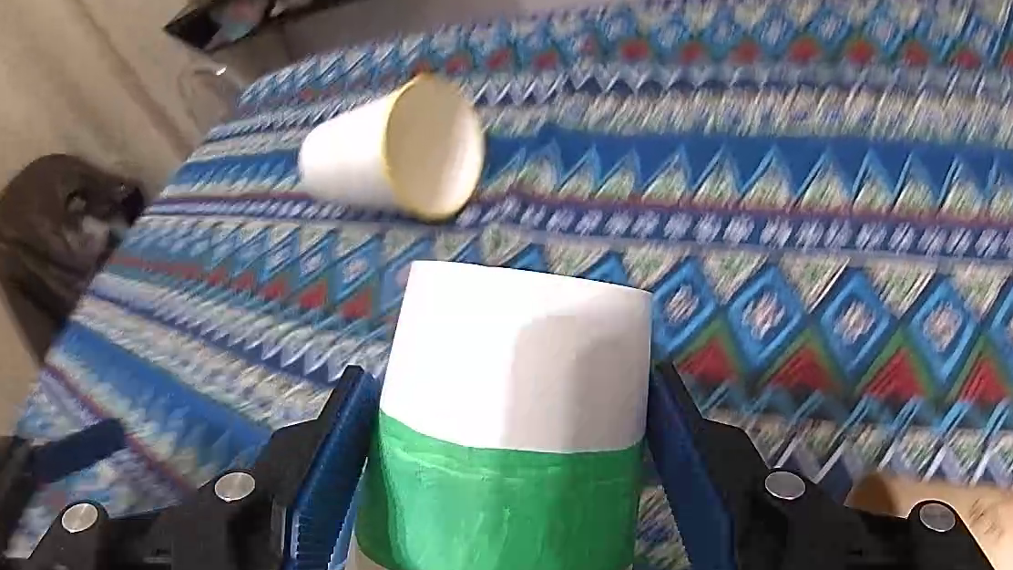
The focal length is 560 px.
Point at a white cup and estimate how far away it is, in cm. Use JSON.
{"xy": [409, 150], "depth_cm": 28.0}
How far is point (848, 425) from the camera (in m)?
0.159
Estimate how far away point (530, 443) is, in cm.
8.8
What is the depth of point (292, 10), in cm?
99.6
